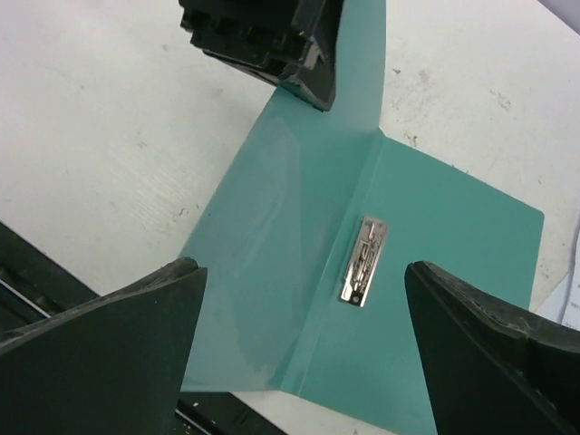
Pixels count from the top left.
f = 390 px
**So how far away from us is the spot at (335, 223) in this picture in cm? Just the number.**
40.5

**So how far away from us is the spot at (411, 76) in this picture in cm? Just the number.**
50.2

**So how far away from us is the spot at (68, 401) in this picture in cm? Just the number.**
7.1

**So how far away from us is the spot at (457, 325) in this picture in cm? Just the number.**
9.6

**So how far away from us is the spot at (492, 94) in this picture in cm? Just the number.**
52.1

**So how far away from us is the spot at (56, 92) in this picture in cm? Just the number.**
41.3

